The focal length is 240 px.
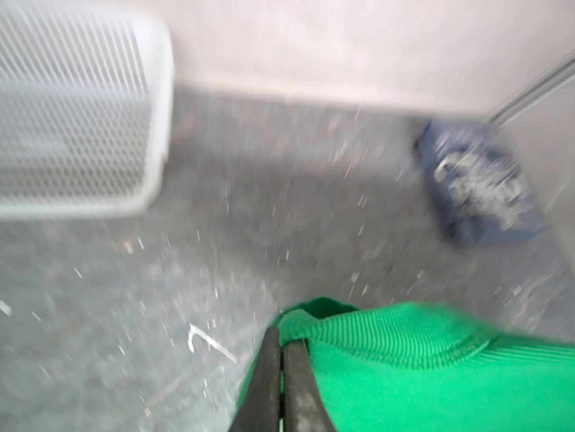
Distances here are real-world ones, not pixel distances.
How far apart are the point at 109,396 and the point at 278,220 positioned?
28.1 cm

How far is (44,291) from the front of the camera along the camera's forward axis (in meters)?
0.282

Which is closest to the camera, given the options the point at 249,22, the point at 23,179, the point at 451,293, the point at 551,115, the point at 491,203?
the point at 23,179

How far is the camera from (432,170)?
18.86 inches

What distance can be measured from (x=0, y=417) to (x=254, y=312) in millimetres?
266

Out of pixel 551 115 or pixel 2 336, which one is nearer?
pixel 2 336

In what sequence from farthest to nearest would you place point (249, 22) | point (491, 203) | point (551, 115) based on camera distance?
point (551, 115)
point (491, 203)
point (249, 22)

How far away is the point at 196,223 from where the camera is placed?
1.158ft

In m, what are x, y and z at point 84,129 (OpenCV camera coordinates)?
(-0.306, -0.122, 0.354)

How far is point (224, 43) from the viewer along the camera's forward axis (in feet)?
1.314

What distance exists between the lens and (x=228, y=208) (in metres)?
0.373

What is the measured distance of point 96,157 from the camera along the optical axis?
34.5 centimetres

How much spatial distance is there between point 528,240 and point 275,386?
679 mm

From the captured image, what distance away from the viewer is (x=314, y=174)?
436 millimetres

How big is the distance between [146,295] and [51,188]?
18.8 cm

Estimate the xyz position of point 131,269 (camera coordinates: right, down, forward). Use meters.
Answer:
(-0.204, 0.065, 0.313)

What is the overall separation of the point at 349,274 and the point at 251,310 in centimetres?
16.0

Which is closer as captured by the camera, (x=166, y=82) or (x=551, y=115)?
(x=166, y=82)

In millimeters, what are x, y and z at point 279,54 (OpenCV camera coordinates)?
(-16, -275, 432)

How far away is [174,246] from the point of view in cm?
33.5

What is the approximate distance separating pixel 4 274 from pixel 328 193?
0.444 m

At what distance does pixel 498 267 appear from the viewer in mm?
468
